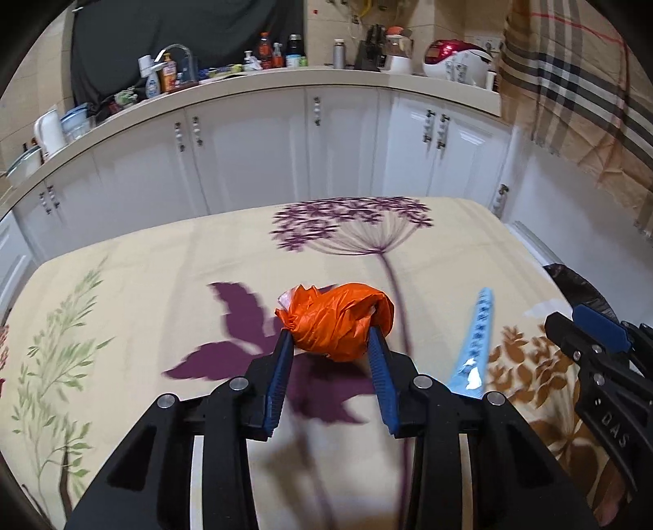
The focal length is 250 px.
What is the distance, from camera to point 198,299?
174 millimetres

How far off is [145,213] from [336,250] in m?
0.997

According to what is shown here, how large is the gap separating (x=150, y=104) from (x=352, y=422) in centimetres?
99.4

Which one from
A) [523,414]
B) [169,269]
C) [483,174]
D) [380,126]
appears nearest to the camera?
[523,414]

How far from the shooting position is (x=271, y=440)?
0.107 meters

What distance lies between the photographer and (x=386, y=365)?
8.5cm

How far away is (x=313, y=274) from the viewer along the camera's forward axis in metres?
0.193

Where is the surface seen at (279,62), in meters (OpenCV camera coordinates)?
(-0.279, -1.182, 1.002)

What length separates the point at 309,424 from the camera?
0.375 feet

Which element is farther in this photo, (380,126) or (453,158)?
(380,126)

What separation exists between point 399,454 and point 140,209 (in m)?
1.122

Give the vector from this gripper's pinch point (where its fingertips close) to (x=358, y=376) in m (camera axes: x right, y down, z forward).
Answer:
(0.017, 0.024, 0.004)

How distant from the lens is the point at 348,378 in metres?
0.134

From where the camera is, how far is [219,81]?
58.3 centimetres

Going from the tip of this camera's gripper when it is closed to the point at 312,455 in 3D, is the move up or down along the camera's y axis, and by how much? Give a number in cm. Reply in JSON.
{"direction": "down", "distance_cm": 5.7}

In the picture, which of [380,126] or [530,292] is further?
[380,126]

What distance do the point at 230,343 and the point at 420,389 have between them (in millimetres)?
122

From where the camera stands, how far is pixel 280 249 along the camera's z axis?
214mm

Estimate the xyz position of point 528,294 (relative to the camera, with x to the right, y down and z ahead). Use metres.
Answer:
(0.177, 0.019, 0.171)

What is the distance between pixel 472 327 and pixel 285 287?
0.135 meters

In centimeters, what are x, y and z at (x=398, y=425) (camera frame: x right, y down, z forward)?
(2.0, 4.4, 6.1)

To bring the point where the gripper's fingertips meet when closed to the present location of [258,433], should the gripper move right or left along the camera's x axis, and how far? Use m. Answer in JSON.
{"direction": "left", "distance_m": 0.021}

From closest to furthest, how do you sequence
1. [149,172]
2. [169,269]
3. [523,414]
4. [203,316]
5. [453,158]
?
[523,414]
[203,316]
[169,269]
[453,158]
[149,172]

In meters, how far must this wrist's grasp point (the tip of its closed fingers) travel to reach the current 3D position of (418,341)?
0.061

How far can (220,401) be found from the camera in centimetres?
6.4

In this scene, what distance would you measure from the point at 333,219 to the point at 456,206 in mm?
157

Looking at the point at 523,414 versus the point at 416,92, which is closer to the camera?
the point at 523,414
